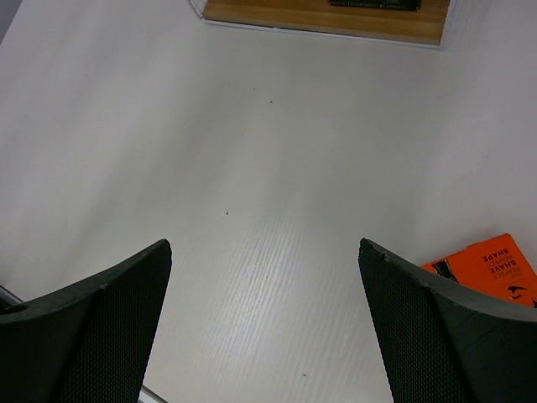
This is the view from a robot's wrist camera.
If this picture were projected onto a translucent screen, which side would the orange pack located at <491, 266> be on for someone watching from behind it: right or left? Left
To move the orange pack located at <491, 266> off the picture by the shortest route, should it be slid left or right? Right
